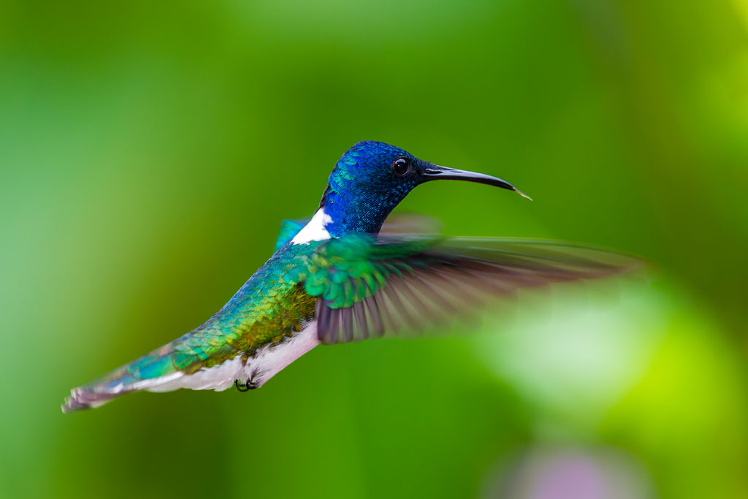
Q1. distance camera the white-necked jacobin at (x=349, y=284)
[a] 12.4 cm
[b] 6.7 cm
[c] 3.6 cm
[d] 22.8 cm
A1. d

